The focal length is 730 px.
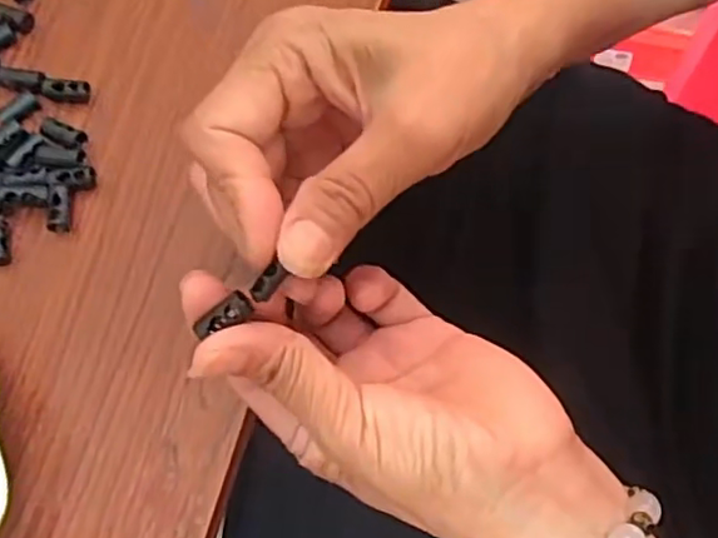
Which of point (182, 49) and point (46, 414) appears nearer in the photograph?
point (46, 414)

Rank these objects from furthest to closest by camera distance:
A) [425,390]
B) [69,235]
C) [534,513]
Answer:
[69,235], [425,390], [534,513]

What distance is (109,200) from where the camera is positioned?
32.0 centimetres

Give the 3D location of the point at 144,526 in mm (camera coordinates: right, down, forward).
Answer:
(-77, 94, 268)

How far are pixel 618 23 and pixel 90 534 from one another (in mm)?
277

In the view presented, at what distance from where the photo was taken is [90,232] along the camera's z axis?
0.315 m

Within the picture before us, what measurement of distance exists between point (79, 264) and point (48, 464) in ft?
0.266

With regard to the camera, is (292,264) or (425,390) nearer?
(292,264)

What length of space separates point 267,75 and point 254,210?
1.62 inches

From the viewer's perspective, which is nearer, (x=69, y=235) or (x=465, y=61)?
(x=465, y=61)

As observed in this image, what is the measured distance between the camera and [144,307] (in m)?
0.301

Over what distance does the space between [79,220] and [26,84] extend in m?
0.071

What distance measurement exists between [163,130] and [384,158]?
0.145m

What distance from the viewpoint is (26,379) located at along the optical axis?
0.292m

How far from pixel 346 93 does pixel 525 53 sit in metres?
0.066

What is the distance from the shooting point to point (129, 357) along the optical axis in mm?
294

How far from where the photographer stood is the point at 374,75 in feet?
0.756

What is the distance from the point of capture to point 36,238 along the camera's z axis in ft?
1.039

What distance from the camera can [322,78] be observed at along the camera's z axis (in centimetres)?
22.9

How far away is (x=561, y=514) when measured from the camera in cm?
21.9

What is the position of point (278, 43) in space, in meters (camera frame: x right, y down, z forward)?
(-0.024, -0.068, 0.225)

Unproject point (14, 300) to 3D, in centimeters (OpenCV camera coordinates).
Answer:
(-13.8, 1.3, 30.5)

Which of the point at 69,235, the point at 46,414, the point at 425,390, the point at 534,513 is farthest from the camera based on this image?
the point at 69,235
